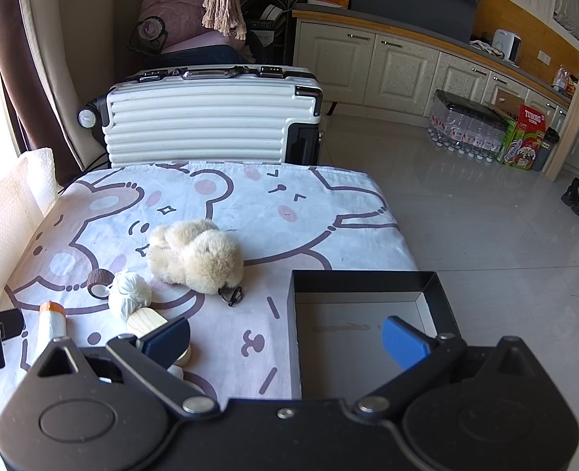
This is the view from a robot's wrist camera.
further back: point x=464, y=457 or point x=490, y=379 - point x=490, y=379
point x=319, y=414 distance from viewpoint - 53 millimeters
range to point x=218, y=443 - 44 millimeters
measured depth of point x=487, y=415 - 44 millimeters
